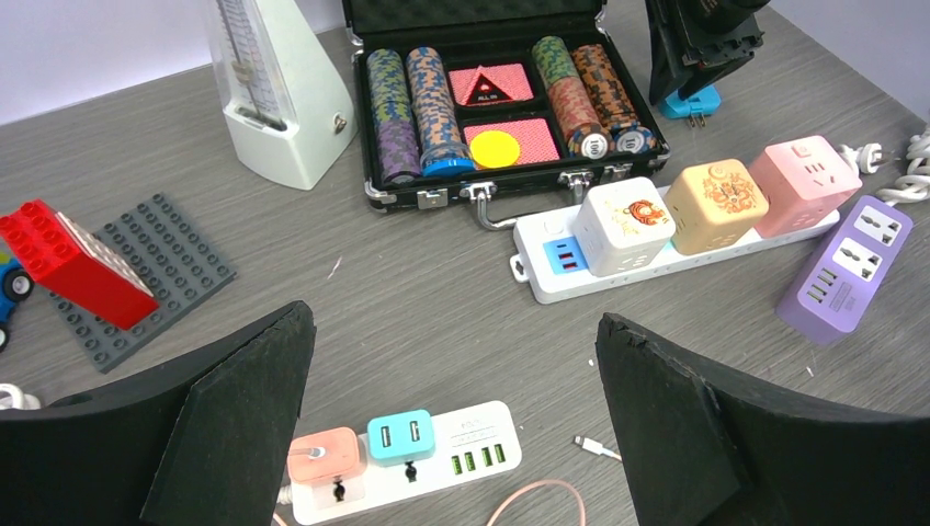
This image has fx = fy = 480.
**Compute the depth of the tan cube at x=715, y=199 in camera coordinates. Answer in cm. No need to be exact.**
~37 centimeters

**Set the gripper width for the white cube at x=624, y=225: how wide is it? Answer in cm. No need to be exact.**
~7 centimeters

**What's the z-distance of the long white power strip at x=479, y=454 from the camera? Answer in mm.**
~332 millimeters

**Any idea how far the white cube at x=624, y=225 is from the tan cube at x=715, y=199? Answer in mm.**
~81 millimeters

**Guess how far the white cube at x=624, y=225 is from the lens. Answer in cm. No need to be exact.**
~36 centimeters

